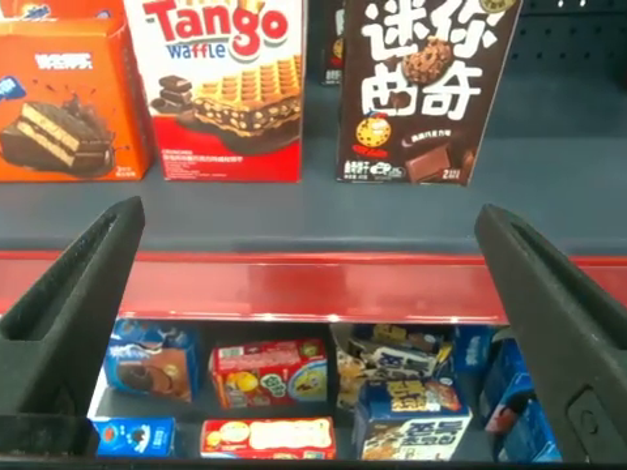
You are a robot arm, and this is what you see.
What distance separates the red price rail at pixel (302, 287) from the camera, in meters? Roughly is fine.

roughly 0.25 m

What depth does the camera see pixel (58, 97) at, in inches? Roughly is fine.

roughly 10 in

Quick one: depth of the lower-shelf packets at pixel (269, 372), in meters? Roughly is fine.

roughly 0.56 m

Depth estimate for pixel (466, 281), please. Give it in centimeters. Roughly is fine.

roughly 26 cm

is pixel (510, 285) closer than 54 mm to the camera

no

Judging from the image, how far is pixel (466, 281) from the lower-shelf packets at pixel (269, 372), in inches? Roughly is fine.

roughly 14 in

